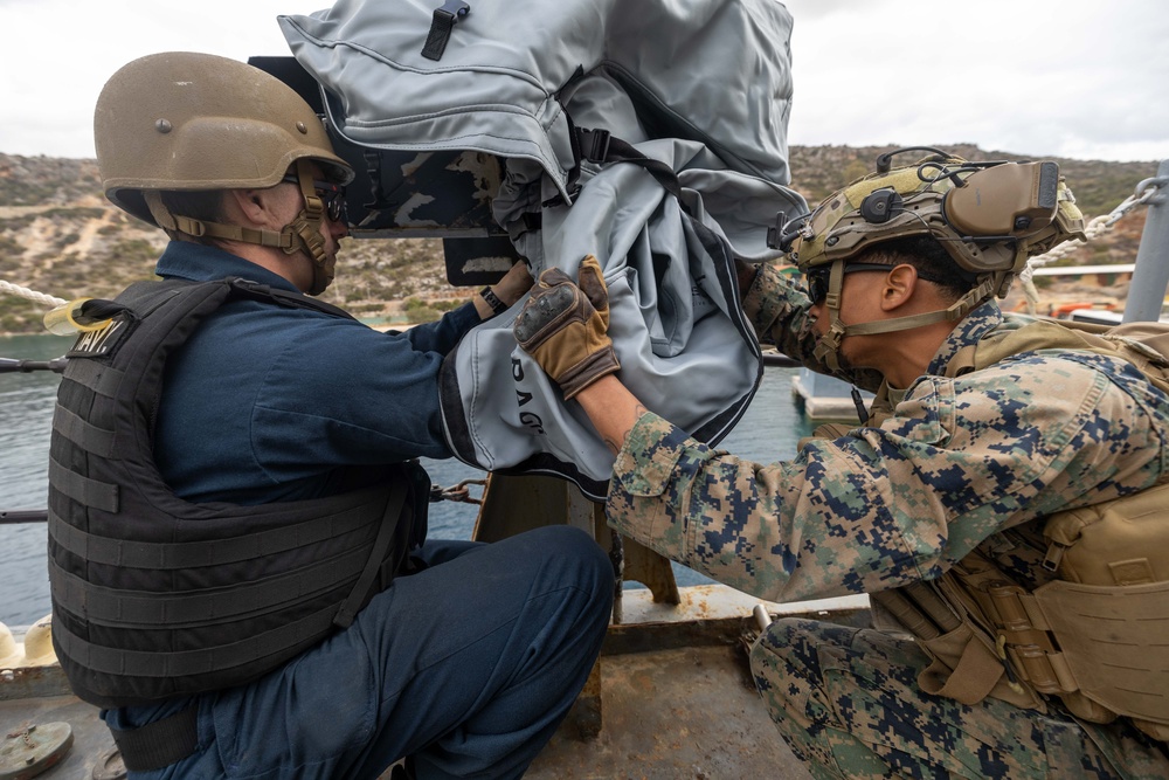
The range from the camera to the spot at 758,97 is 80.6 centimeters.
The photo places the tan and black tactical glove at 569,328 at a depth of 65.2 centimeters.
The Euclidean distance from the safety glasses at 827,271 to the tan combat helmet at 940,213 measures 14.6 centimeters.
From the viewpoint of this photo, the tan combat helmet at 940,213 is 77.3 centimeters away.
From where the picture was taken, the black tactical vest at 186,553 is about 63.5 centimeters away.
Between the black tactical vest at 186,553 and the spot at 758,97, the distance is 77.3 centimeters.
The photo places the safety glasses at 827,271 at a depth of 87.7 centimeters.
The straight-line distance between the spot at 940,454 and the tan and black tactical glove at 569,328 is 36.4 centimeters.
